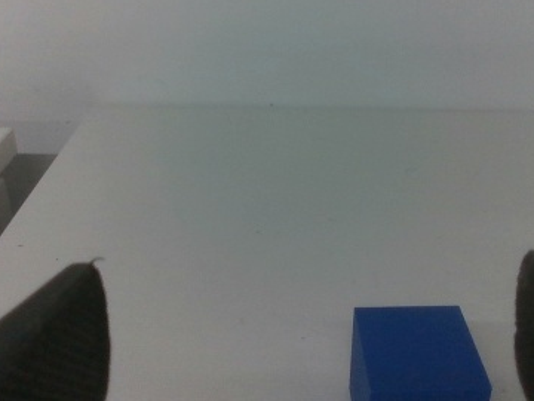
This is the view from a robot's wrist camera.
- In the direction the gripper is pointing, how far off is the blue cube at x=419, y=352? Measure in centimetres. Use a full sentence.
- Looking down the gripper's axis, the fingertips are behind the blue cube at x=419, y=352 by 13.8 cm.
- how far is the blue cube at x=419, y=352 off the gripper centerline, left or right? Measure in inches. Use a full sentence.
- For the fingers to line up with the blue cube at x=419, y=352, the hand should shift 2.1 in to the right.
